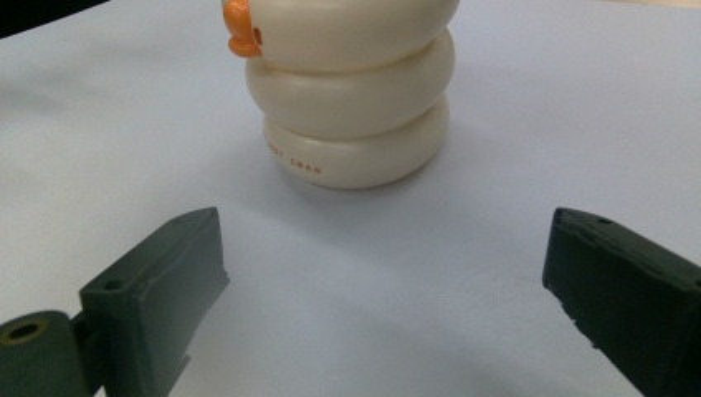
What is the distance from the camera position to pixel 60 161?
235 mm

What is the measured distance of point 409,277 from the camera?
15.0 centimetres

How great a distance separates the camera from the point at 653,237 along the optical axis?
0.493ft

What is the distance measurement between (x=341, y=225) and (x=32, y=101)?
0.305m

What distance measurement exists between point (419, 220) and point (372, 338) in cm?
6.0

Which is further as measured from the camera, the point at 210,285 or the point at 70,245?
the point at 70,245

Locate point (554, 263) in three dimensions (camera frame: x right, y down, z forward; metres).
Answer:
(0.045, 0.015, 0.079)

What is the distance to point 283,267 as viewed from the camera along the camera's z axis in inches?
6.29

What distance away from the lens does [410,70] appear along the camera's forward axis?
0.144 meters

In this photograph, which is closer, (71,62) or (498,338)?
(498,338)

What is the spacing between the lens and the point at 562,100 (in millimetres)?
223

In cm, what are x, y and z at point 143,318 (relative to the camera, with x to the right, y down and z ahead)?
(-3.4, 2.0, 5.9)

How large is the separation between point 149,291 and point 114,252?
5.57 inches

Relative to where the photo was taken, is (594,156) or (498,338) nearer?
(498,338)

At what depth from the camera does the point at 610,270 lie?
66 millimetres

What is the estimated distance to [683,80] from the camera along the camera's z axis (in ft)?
0.729

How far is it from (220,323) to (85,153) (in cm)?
17.5

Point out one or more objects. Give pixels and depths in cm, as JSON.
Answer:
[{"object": "pot", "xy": [351, 91], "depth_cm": 14.3}]
